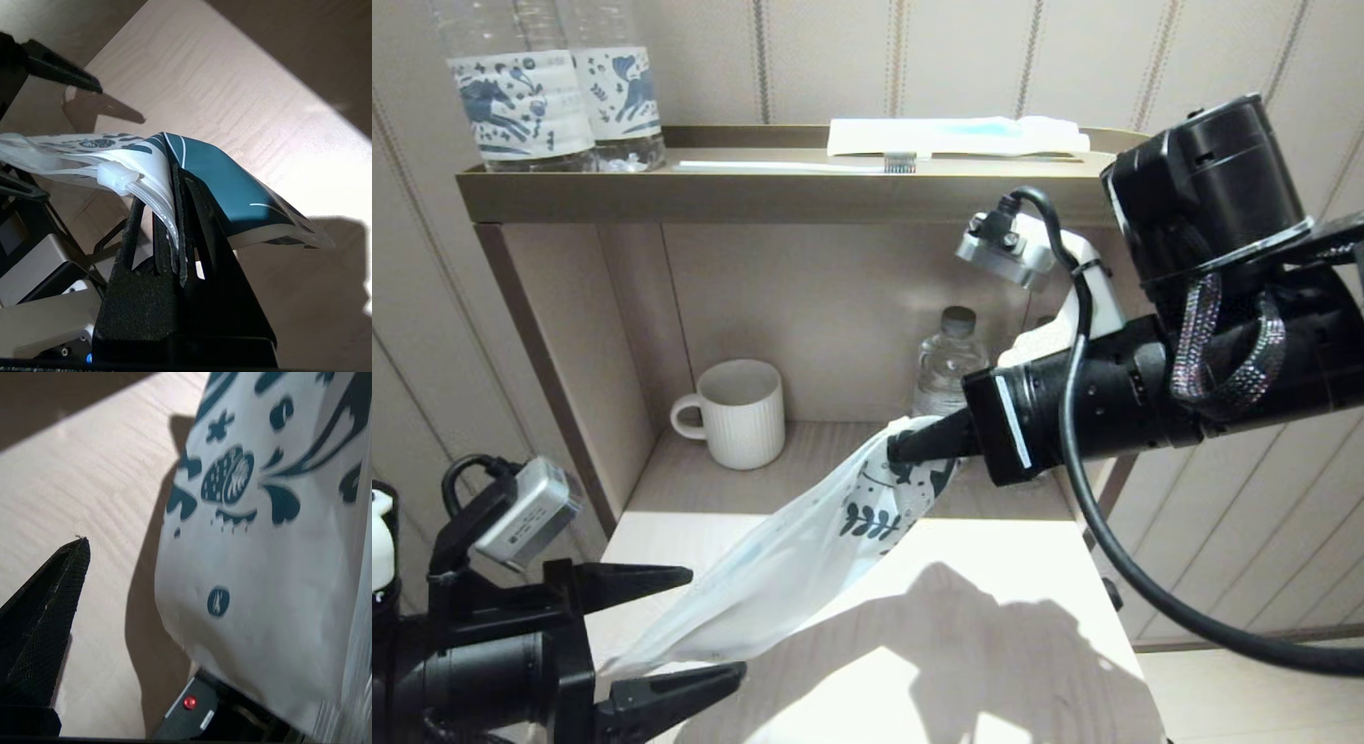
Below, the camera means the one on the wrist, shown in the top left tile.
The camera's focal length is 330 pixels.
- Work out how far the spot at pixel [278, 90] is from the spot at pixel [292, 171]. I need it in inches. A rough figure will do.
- Straight line: 3in.
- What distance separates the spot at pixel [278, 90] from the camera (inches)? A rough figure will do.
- 12in from the camera.
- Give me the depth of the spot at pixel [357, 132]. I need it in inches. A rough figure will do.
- Estimated at 11in.
